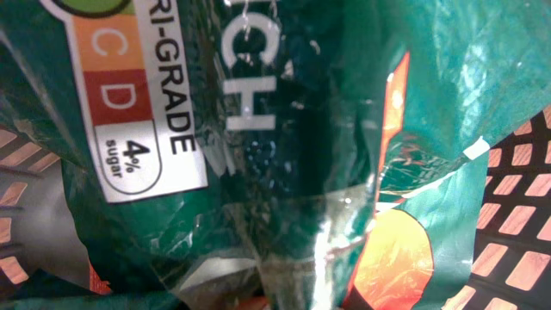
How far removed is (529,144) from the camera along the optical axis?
0.688 feet

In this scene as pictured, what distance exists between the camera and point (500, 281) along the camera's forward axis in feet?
0.519

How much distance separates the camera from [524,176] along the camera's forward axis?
197 millimetres

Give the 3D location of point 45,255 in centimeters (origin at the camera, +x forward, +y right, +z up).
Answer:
(18.8, -15.8, -6.8)

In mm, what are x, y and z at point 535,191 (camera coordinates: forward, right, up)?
(183, 171, -24)

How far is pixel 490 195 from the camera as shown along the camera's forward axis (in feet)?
0.678

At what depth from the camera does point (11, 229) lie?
0.182 m

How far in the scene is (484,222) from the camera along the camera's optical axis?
0.194 m

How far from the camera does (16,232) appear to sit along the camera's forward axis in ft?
0.600

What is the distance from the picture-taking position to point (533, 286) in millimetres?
144

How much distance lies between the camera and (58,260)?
0.627 feet

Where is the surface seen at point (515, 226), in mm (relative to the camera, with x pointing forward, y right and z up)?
(177, 152, -45)

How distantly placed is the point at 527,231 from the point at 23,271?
12.26 inches

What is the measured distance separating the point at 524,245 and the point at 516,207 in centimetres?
3.1
